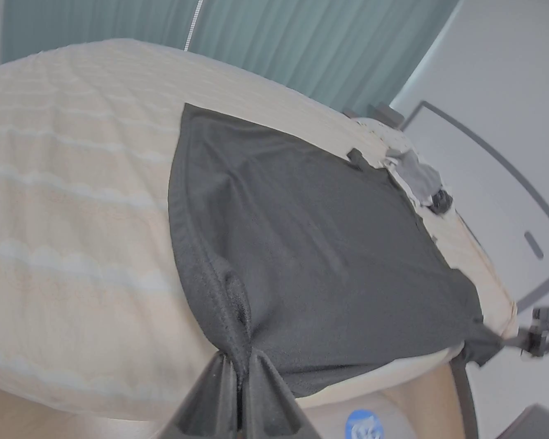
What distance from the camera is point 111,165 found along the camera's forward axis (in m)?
0.176

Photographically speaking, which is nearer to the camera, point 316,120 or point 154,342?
point 154,342

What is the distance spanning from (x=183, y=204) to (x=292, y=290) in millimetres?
119

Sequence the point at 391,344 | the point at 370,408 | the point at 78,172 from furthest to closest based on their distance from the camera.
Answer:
the point at 370,408 > the point at 391,344 > the point at 78,172

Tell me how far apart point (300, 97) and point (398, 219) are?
3.080 ft

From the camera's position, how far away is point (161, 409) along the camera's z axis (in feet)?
0.298

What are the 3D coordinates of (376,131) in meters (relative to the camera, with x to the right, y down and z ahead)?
(0.693, -0.588, 1.365)

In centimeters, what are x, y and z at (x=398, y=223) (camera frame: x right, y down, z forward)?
(25.7, 0.4, 42.1)

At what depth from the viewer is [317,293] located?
0.631 ft

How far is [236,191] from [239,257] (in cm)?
8.3

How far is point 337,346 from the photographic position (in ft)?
0.537

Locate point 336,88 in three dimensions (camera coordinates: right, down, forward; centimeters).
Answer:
(53.5, -108.3, 164.8)

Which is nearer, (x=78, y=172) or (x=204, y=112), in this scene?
(x=78, y=172)

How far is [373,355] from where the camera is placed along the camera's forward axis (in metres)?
0.178

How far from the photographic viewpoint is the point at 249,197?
23.2 cm

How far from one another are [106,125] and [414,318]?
1.540 feet

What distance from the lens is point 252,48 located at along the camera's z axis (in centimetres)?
128.0

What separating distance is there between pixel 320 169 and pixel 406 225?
0.767 feet

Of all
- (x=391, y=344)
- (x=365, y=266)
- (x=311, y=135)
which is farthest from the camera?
(x=311, y=135)

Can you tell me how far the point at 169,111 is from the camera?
12.31 inches

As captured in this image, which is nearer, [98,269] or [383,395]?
[98,269]

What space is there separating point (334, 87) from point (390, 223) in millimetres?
1678

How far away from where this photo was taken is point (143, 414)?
0.086 m
